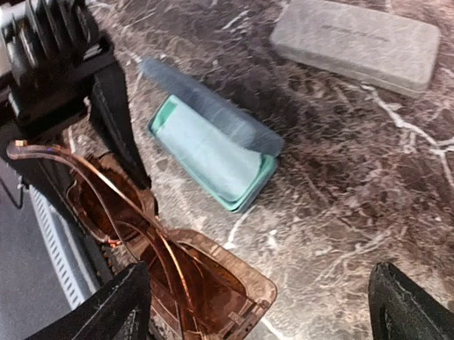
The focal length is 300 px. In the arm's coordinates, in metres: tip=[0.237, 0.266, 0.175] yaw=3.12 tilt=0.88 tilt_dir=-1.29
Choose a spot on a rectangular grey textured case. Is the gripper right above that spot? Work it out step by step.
Rectangular grey textured case: pixel (381, 49)
Where the gripper would land: (326, 257)
Gap right in the image ≈ 0.070 m
Gap up in the image ≈ 0.172 m
Image right, in the arm's axes = (cos(yaw), sin(yaw)) = (cos(3.12), sin(3.12)) = (-1.000, 0.022)
Image up, in the arm's axes = (-sin(yaw), cos(yaw)) = (-0.022, -1.000)
Move = gap right × image right + gap up × image up = 0.070 × (-1.000, 0.022) + 0.172 × (-0.022, -1.000) = (-0.074, -0.170) m
New position = tip + move = (0.237, 0.266) + (-0.074, -0.170) = (0.163, 0.096) m
Length of the move = √((-0.074)² + (-0.170)²) = 0.185 m
Lined up (within 0.02 m)? 0.185 ≥ 0.02, so no
